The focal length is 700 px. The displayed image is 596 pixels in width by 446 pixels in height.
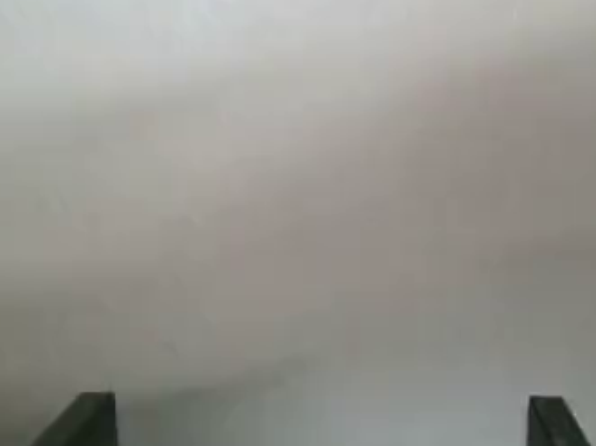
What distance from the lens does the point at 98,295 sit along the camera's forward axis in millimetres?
322

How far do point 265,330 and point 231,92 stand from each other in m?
0.10

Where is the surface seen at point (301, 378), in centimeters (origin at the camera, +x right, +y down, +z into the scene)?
(0.2, 6.9, 31.6)

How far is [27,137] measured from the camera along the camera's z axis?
0.993 feet

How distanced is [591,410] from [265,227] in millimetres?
160

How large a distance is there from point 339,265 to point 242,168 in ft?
0.19

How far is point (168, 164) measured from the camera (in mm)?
295

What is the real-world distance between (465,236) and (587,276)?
2.05 inches

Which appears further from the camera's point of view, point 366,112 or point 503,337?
point 503,337

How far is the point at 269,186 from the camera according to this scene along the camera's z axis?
289mm

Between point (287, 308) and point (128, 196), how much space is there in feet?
0.27

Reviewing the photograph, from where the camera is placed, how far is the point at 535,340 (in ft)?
0.95

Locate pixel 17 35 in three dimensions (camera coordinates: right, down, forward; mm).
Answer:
(-113, -76, 289)

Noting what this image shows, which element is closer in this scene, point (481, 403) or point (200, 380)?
point (481, 403)

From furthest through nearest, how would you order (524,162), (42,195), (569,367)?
(42,195), (569,367), (524,162)

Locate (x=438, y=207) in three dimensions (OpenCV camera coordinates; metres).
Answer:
(0.057, -0.006, 0.278)

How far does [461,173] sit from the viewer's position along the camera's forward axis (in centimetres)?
27.1

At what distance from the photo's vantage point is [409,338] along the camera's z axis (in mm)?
300

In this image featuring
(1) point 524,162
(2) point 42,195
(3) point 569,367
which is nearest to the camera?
(1) point 524,162

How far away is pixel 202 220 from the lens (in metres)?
0.30

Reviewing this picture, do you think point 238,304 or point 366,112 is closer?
point 366,112

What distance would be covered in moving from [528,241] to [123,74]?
0.579 ft

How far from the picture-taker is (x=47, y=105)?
0.30 metres
